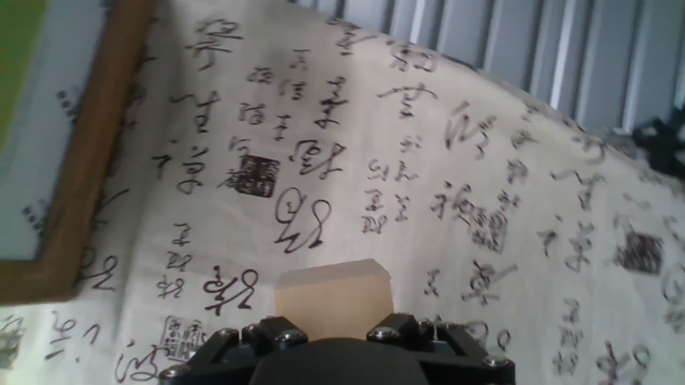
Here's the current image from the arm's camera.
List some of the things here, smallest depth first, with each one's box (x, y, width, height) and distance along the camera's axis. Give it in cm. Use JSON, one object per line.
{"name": "wooden picture frame", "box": [0, 0, 156, 305], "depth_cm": 35.2}
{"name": "black object", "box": [633, 105, 52, 75], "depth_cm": 40.2}

